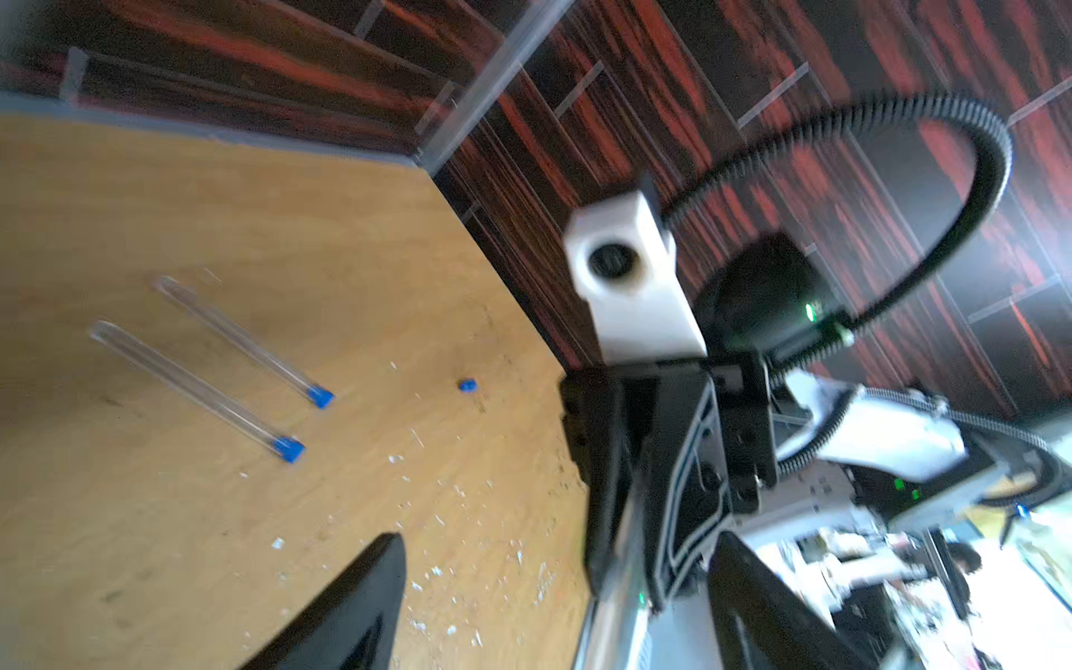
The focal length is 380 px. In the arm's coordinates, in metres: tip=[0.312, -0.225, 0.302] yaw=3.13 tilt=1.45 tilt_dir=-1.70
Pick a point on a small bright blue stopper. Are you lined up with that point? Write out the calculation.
Small bright blue stopper: at (288, 449)
Going straight down, the gripper lands: below the image
Gap right in the image ≈ -0.040 m
Gap up in the image ≈ 0.160 m
Image right, in the arm's axes = (cos(yaw), sin(yaw)) = (cos(3.13), sin(3.13)) = (-1.000, 0.012)
Image up, in the arm's axes = (-sin(yaw), cos(yaw)) = (-0.012, -1.000)
Move = gap right × image right + gap up × image up = -0.040 × (-1.000, 0.012) + 0.160 × (-0.012, -1.000) = (0.038, -0.160) m
Target = tip + move = (0.312, -0.225) + (0.038, -0.160) = (0.350, -0.385) m
Length of the move = √(0.038² + (-0.160)²) = 0.164 m
Lined up (within 0.02 m)? 0.164 ≥ 0.02, so no
